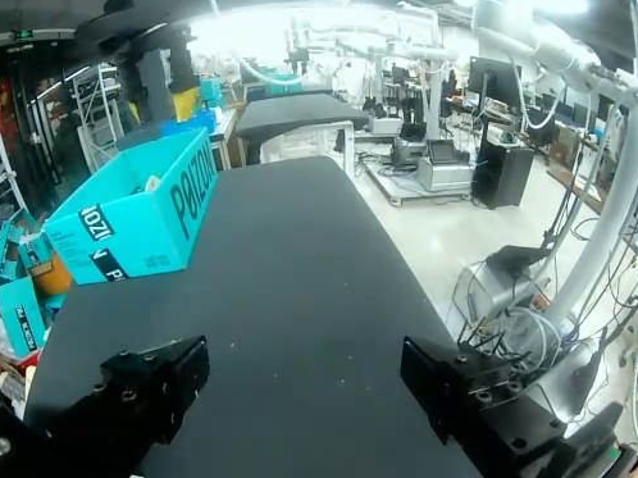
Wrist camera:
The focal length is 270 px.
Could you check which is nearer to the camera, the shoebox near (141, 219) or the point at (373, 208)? The shoebox near (141, 219).
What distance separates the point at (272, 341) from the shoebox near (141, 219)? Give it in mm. Approximately 267 mm.
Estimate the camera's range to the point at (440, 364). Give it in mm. Approximately 76 mm.
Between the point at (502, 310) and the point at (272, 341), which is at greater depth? The point at (502, 310).
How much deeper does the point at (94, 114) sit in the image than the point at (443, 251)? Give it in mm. Approximately 1090 mm.
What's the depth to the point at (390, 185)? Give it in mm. Approximately 1993 mm.
